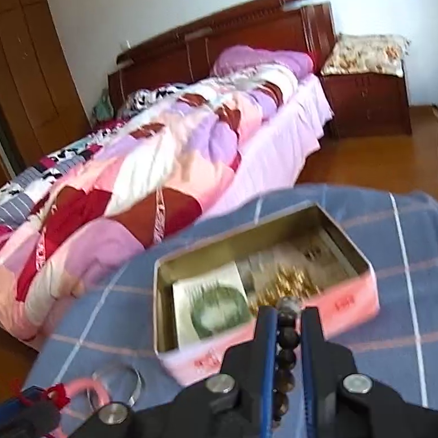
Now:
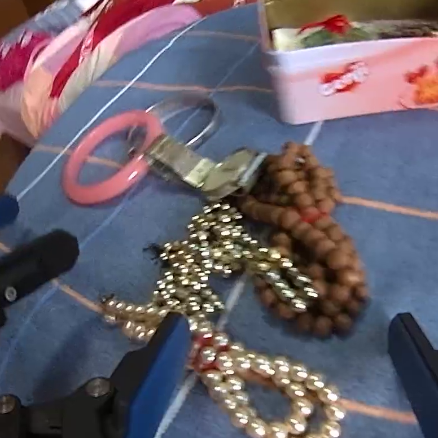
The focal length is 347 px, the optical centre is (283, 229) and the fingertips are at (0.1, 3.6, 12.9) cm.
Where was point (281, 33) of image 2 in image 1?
[179, 288]
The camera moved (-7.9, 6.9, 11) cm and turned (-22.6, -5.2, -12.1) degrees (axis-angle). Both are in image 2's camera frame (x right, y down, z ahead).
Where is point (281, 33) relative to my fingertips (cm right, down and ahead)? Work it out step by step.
Match in image 1: (179, 288)
Lens distortion: too large to triangulate
Depth ≈ 27.6 cm
Right of the camera ≈ -0.1 cm
Down from the camera ≈ -17.7 cm
Offset = (right, down, depth) − fingertips = (-0.1, -17.7, 27.6) − (0.1, 3.6, 12.9) = (-0.2, -21.3, 14.7) cm
Between the fingers? no
